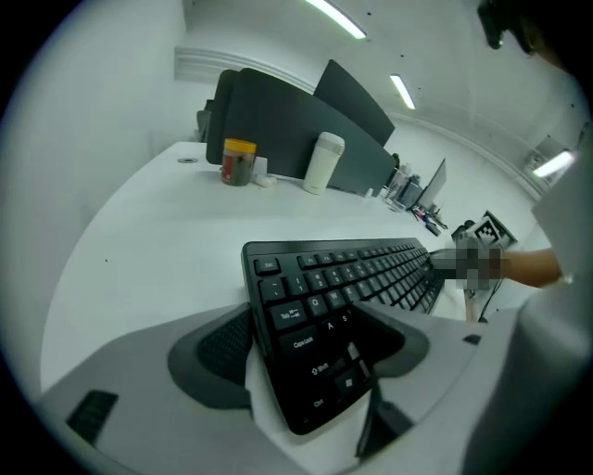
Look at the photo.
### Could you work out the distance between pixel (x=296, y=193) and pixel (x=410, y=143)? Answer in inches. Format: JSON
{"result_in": 168.9}

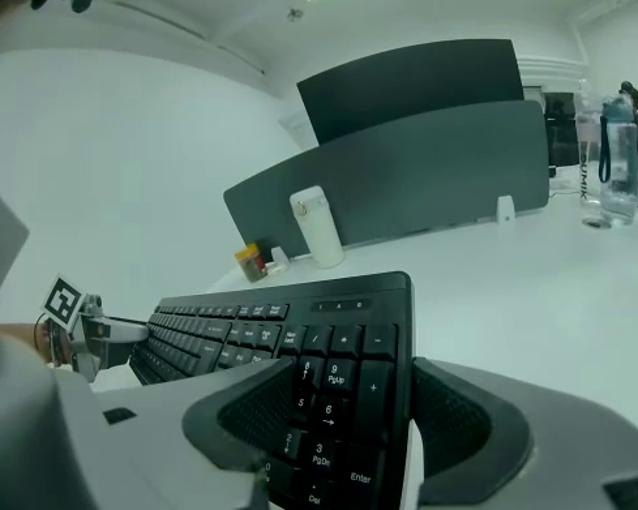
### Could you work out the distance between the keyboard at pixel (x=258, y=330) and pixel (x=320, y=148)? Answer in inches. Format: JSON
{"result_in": 15.0}

